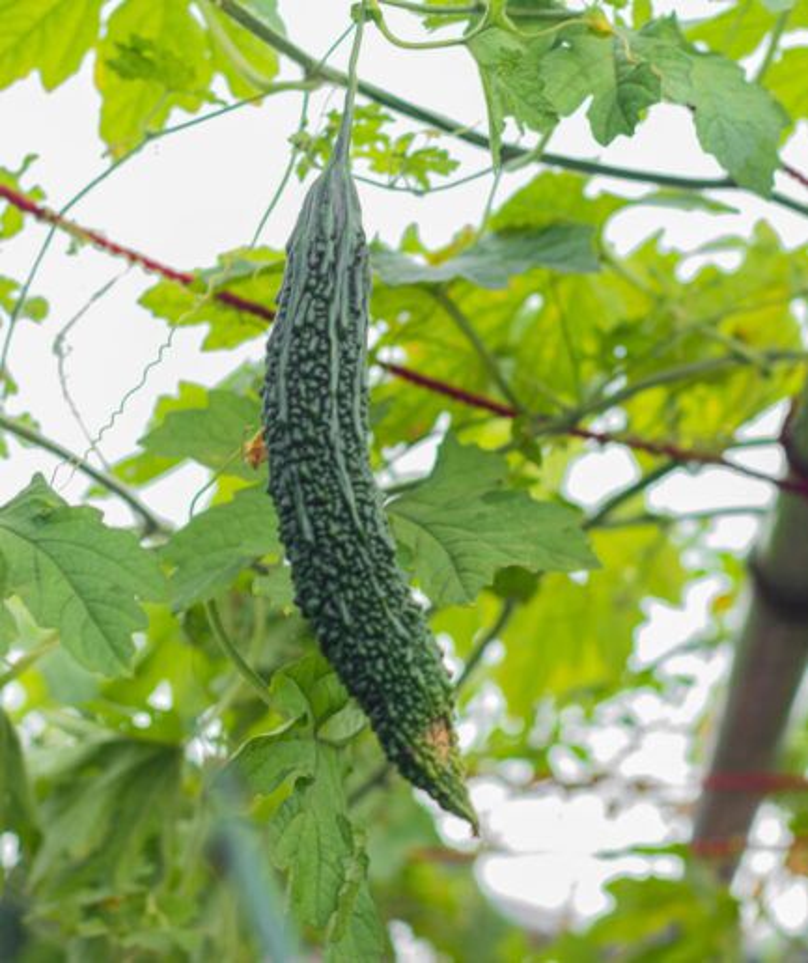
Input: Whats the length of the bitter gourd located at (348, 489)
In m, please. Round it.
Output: approx. 0.23 m
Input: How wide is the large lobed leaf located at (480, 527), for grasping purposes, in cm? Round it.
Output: approx. 8 cm
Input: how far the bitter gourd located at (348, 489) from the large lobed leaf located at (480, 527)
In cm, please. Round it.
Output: approx. 11 cm
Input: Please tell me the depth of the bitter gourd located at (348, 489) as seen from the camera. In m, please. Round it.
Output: approx. 0.57 m
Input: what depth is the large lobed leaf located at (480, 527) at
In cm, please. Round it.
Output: approx. 68 cm
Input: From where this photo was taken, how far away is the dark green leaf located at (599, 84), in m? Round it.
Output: approx. 0.65 m
